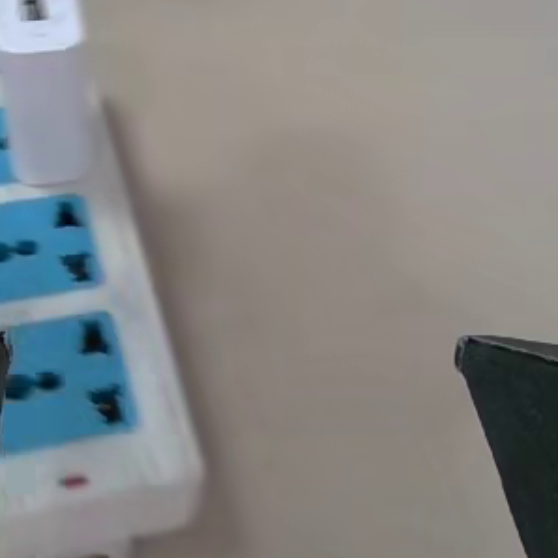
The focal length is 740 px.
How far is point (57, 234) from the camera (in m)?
0.205
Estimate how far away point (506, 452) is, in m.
0.091
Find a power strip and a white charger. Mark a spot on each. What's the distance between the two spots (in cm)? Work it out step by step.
Power strip: pixel (55, 324), depth ≈ 18.8 cm
White charger: pixel (34, 70), depth ≈ 18.7 cm
Gap in the image plane ≈ 6.5 cm
Depth gap = 18.8 - 18.7 = 0.1 cm
Straight-line distance = sqrt(gap in the image plane^2 + depth gap^2) = sqrt(6.5^2 + 0.1^2) = 6.5 cm
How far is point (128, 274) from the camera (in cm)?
20.0
